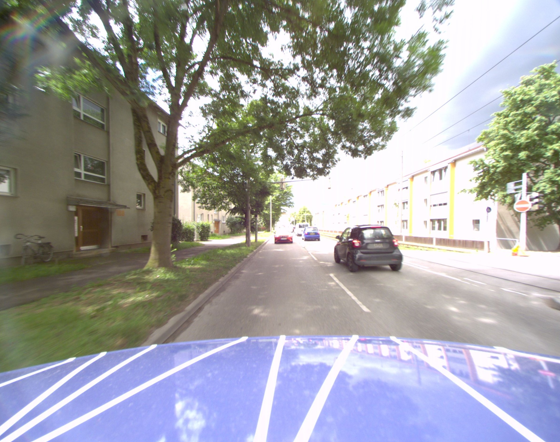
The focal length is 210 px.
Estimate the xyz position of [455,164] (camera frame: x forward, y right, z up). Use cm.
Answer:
(2060, 1700, 540)

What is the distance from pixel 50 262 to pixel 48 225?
1509 millimetres

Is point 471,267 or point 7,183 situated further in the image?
point 7,183

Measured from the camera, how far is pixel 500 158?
1325 centimetres

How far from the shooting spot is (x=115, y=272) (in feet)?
24.9

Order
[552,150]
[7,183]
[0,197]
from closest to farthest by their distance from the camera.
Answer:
[0,197] → [7,183] → [552,150]

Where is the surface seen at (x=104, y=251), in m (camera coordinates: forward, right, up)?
(11.02, -8.89, -1.59)

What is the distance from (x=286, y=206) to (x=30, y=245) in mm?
45564

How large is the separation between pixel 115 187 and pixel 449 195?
1061 inches

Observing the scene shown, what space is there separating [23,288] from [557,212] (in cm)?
2678

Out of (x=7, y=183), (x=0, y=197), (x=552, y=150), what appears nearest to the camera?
(x=0, y=197)

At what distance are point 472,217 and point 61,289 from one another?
86.3 ft

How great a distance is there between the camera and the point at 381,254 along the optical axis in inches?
243

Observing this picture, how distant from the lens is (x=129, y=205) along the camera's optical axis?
41.4ft

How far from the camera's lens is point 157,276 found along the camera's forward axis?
5781 millimetres

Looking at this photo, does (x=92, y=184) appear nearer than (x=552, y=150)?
Yes

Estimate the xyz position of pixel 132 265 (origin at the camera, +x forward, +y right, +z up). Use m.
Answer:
(8.85, -6.01, -1.82)

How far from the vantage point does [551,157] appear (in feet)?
39.5

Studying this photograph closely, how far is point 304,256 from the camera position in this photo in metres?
11.7

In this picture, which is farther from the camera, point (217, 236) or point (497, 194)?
point (217, 236)

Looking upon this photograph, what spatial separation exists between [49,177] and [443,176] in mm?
31404

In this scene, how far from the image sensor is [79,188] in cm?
998

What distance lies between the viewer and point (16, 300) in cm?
479
